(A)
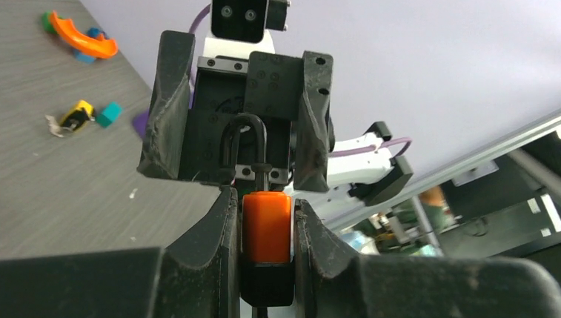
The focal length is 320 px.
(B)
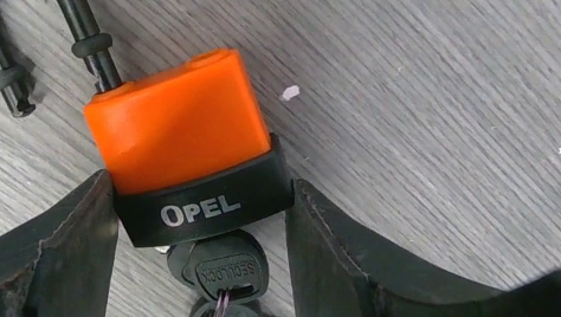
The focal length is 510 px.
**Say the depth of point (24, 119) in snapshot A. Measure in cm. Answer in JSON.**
{"answer_cm": 48}

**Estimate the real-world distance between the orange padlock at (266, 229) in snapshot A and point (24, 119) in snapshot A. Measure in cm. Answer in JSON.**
{"answer_cm": 53}

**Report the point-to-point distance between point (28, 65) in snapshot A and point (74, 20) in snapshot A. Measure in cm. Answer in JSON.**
{"answer_cm": 21}

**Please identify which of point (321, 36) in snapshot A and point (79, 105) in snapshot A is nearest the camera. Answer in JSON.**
{"answer": "point (79, 105) in snapshot A"}

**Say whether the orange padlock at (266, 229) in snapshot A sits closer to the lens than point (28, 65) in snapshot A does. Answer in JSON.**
{"answer": true}

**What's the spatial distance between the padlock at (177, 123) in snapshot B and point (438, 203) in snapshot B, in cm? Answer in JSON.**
{"answer_cm": 9}

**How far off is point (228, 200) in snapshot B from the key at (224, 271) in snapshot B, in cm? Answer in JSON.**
{"answer_cm": 3}

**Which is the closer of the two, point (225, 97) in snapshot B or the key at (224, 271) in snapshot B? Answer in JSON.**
{"answer": "point (225, 97) in snapshot B"}

